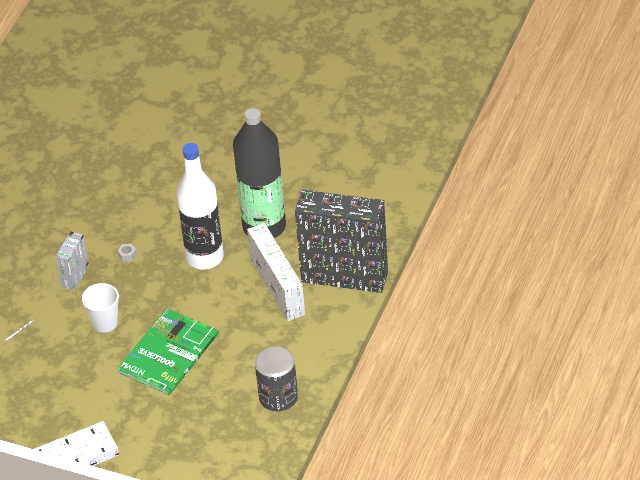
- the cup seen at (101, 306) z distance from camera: 4.91 m
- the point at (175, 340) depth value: 4.86 m
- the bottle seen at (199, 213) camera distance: 4.88 m
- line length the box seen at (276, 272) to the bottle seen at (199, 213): 0.19 m
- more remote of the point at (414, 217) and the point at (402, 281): the point at (402, 281)
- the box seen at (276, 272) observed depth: 4.86 m
